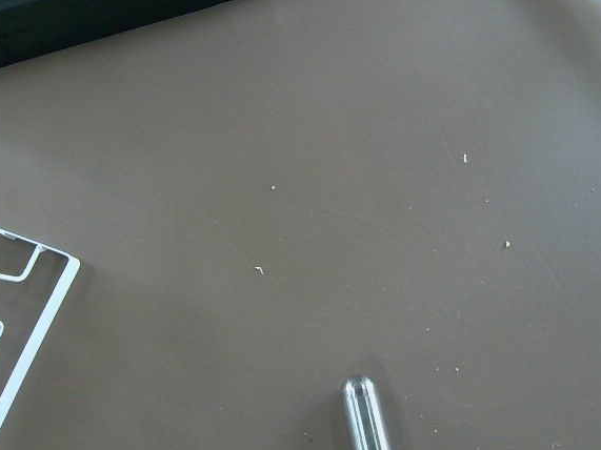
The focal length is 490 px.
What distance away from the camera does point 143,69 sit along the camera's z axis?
1.319 feet

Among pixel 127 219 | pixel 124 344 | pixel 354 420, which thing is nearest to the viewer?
pixel 354 420

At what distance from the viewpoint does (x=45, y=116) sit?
391mm

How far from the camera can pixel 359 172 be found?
1.211 feet

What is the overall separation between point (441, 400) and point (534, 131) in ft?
0.702

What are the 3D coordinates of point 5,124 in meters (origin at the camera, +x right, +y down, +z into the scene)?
(-0.234, -0.080, 0.389)

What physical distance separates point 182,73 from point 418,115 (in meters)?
0.194

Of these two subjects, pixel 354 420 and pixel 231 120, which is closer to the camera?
pixel 354 420

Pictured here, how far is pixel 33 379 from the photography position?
1.080 feet

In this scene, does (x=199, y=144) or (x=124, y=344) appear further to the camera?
(x=199, y=144)

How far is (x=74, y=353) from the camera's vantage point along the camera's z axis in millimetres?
334

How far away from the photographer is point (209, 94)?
393 mm

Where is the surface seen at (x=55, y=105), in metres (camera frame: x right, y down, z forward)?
(-0.197, -0.096, 0.394)

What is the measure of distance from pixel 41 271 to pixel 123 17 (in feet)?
0.706

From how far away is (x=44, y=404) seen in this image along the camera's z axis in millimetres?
324

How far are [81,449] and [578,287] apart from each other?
0.349 meters

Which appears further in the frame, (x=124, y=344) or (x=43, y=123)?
(x=43, y=123)

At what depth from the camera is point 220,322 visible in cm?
33.8

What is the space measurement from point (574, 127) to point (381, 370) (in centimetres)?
24.0

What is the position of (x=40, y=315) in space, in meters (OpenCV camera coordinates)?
(-0.180, 0.063, 0.340)

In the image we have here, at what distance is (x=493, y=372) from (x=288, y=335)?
137 millimetres

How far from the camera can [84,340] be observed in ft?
1.103

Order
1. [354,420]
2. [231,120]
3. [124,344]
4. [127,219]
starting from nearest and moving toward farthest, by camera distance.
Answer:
[354,420] < [124,344] < [127,219] < [231,120]
